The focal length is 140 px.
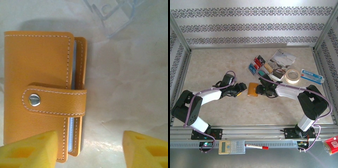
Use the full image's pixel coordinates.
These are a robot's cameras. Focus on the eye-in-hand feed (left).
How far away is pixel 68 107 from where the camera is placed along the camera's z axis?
103 mm

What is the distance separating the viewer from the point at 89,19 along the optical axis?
11.2cm

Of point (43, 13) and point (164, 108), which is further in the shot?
point (43, 13)

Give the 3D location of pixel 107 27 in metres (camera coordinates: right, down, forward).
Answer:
(0.018, -0.044, 0.107)

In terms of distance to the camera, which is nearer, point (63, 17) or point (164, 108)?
point (164, 108)

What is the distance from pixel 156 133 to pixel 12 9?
0.17 metres

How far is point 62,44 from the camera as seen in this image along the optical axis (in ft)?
0.33

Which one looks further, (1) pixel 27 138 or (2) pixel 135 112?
(2) pixel 135 112

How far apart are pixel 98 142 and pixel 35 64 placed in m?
0.08

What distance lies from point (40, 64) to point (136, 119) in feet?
0.28

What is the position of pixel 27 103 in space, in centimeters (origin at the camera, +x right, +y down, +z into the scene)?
(-4.3, 1.5, 10.8)

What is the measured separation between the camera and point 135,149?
6.8cm

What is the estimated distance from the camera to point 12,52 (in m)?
0.11

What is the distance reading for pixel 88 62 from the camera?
11.6cm

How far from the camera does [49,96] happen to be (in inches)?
4.08

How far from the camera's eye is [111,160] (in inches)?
4.53

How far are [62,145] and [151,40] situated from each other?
0.10m
